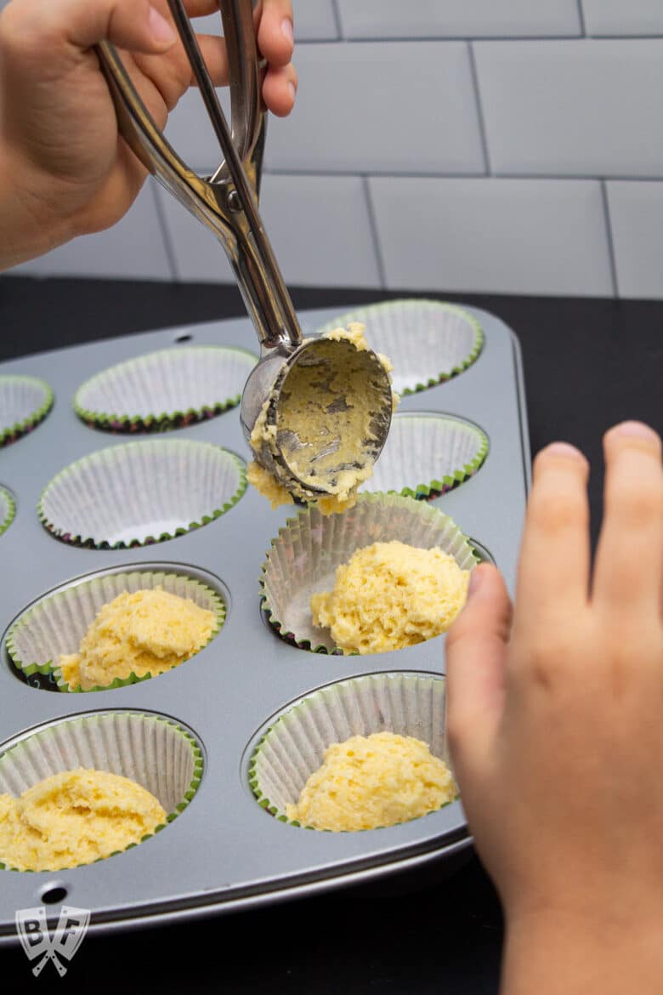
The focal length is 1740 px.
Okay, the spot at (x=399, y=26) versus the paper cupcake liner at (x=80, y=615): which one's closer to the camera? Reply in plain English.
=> The paper cupcake liner at (x=80, y=615) is nearer the lens.
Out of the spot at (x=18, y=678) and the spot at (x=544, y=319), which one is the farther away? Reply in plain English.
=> I'd go with the spot at (x=544, y=319).
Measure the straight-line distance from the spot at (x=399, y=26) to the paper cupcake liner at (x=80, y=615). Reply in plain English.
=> I get 28.3 cm.
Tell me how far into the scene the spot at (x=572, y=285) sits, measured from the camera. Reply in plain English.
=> Roughly 70.9 cm.
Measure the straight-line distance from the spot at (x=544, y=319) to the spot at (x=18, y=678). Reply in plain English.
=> 28.4 cm or so.
